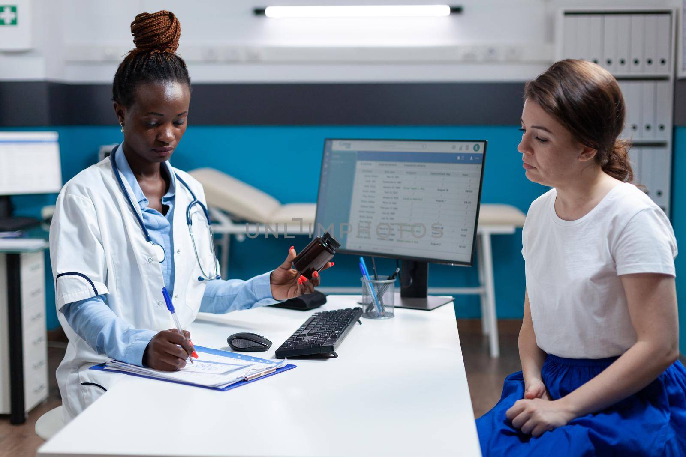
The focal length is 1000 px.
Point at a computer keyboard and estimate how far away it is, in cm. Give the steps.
Position in the image: (320, 333)
Edge pixels: (276, 357), (362, 311)
Span in pixels = √((362 − 276)² + (357 − 311)²) = 98 px
Actual span ≈ 18.5 cm
Distance = focal length × actual span / span in pixels = 1000 × 18.5 / 98 = 188.8 cm
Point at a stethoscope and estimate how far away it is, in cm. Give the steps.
Position in the image: (188, 222)
Edge pixels: (109, 159), (219, 276)
Span in pixels = √((219 − 109)² + (276 − 159)²) = 161 px
Actual span ≈ 30.7 cm
Distance = focal length × actual span / span in pixels = 1000 × 30.7 / 161 = 190.7 cm
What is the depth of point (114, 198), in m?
1.91
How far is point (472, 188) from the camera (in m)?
2.21
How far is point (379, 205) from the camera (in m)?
2.33
